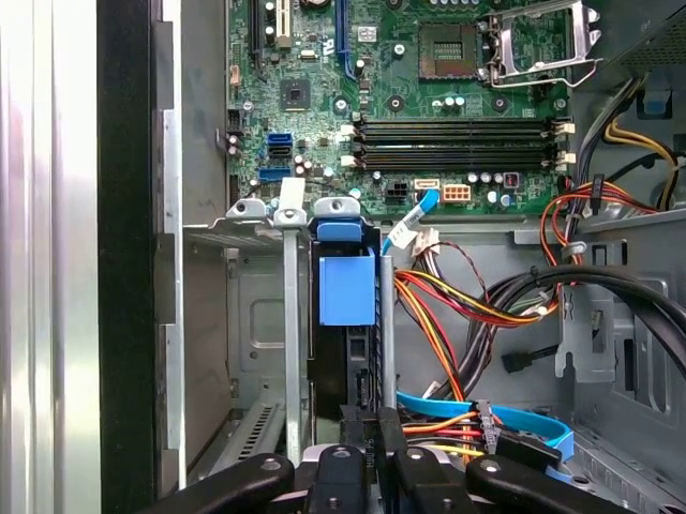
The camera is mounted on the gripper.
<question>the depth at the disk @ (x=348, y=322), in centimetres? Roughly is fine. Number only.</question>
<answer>16</answer>
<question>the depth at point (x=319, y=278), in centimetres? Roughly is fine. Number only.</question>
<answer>16</answer>
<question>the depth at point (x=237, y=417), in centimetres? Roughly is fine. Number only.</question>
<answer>30</answer>
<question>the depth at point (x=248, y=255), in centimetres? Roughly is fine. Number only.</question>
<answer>31</answer>
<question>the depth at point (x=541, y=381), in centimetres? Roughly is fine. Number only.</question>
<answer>32</answer>
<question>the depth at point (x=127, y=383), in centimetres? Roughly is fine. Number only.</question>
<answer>14</answer>
